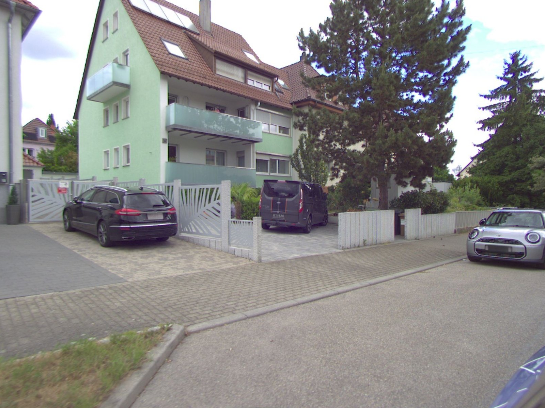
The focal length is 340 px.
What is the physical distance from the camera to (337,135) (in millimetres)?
14814

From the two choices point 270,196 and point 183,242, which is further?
point 270,196

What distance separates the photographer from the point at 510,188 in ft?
112

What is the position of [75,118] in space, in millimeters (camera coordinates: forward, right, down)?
(25049, -15003, -6272)

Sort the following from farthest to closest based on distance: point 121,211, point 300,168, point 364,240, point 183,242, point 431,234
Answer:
point 300,168 → point 431,234 → point 364,240 → point 183,242 → point 121,211

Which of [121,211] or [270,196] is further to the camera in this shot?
[270,196]

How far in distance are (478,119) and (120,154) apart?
3711 centimetres

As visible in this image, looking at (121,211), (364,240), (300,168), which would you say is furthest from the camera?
(300,168)

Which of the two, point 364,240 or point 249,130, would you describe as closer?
point 364,240

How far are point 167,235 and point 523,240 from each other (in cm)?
894

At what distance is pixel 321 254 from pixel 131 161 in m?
14.0

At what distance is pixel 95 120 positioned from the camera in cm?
2246

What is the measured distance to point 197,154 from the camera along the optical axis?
19866 millimetres

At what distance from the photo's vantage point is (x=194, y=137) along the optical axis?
19.0 metres

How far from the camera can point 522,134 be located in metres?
35.5

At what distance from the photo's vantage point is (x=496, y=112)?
37.5 m

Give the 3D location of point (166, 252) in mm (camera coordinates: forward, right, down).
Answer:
(8118, -2586, 1138)

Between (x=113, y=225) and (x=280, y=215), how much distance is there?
626 centimetres

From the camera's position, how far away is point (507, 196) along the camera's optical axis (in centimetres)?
3439

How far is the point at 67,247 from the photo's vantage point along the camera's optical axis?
8058 mm

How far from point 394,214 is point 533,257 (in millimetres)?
4594

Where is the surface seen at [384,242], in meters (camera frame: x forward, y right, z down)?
(11.69, 3.81, 1.27)

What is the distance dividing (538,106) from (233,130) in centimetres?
3459
